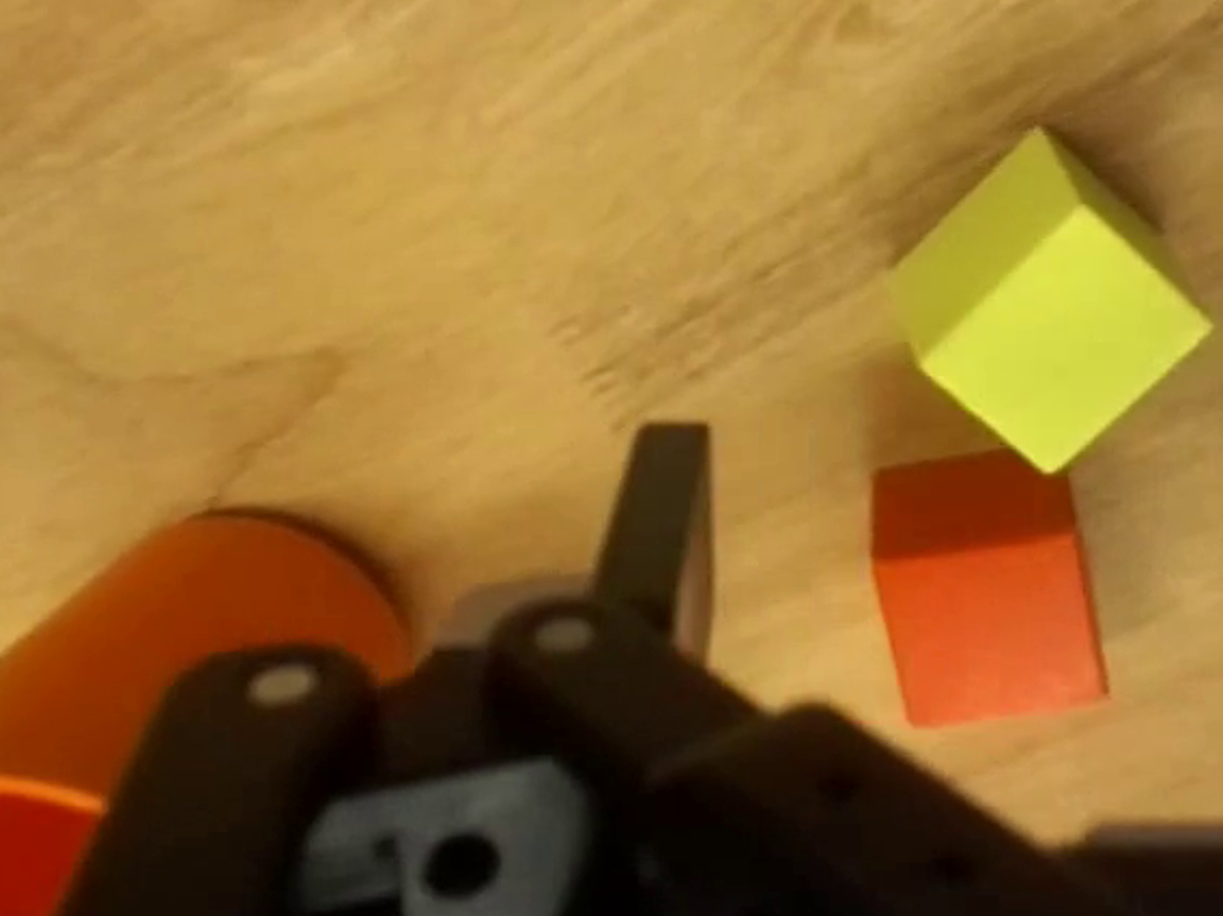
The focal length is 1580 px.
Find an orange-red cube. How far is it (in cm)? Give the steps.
Location: (991, 616)
Opposite edges: (961, 456), (1005, 717)
Span in the image = sqrt((1005 - 961)^2 + (717 - 456)^2) = 265 px
Actual span ≈ 4.2 cm
Distance from the camera = focal length * actual span / span in the image = 1580 * 4.2 / 265 = 25.0 cm
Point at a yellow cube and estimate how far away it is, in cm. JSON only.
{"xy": [1062, 334], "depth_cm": 22.2}
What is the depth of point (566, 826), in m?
0.11
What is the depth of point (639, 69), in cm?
24.3
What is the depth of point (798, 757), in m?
0.09
